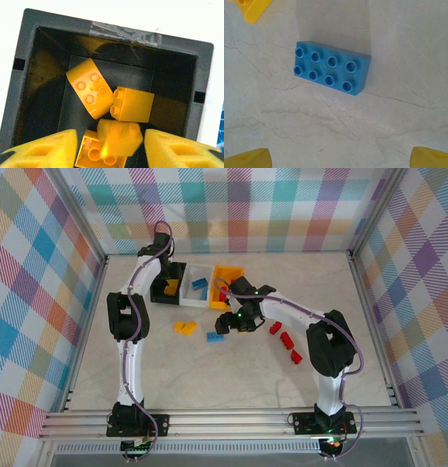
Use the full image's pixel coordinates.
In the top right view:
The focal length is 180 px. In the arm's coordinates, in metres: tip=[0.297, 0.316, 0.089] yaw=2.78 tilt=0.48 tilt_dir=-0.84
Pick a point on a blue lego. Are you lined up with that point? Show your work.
Blue lego: pixel (332, 68)
Where the gripper would land: (375, 109)
Offset right in the picture ≈ -0.032 m
Offset up in the picture ≈ 0.038 m
Picture right, in the arm's axes = (cos(yaw), sin(yaw)) = (cos(2.78), sin(2.78)) = (-0.935, 0.354)
Picture up, in the arm's axes = (-sin(yaw), cos(yaw)) = (-0.354, -0.935)
Move = offset right × picture right + offset up × picture up = -0.032 × (-0.935, 0.354) + 0.038 × (-0.354, -0.935) = (0.016, -0.047) m
Target = tip + move = (0.297, 0.316) + (0.016, -0.047) = (0.313, 0.269) m
Distance to move = √(0.016² + (-0.047)²) = 0.050 m
Lined up (within 0.02 m)? 0.050 ≥ 0.02, so no
